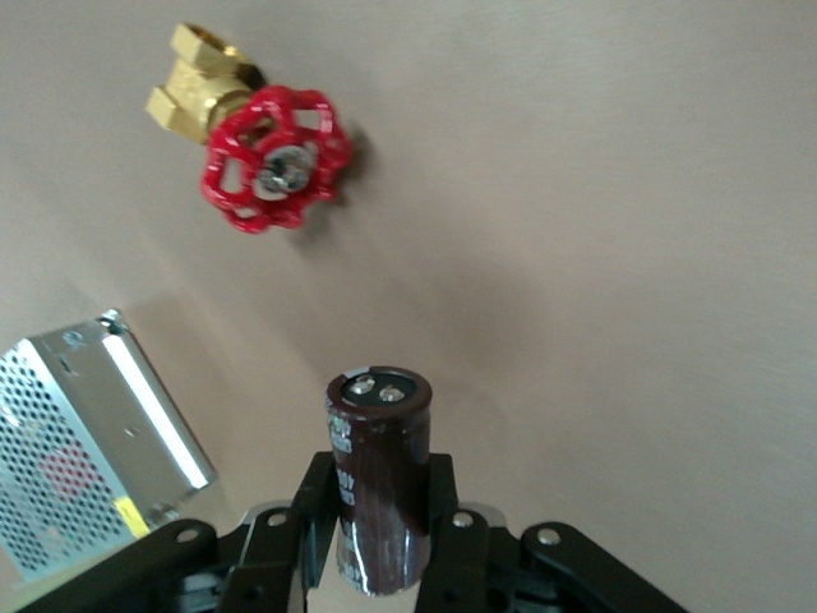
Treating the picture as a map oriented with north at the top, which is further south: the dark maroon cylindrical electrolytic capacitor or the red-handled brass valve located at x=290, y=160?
The dark maroon cylindrical electrolytic capacitor.
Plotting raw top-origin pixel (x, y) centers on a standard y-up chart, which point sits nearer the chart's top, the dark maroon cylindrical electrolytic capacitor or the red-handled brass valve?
The dark maroon cylindrical electrolytic capacitor.
